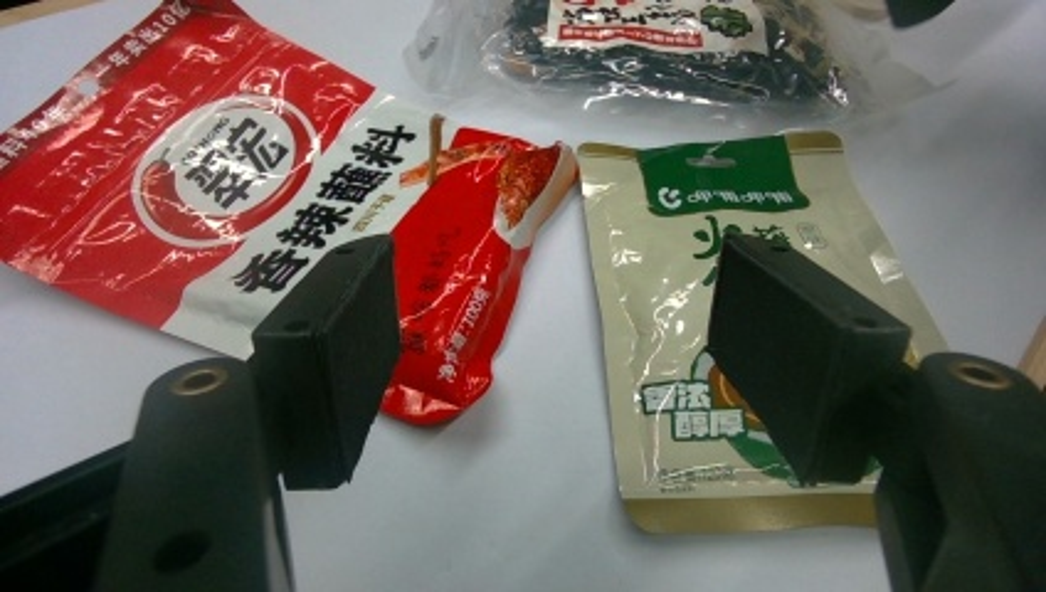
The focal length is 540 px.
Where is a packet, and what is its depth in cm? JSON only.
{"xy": [215, 156], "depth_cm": 23.4}
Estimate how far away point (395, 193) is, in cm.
22.9
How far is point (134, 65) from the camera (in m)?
0.236
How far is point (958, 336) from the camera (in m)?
0.209
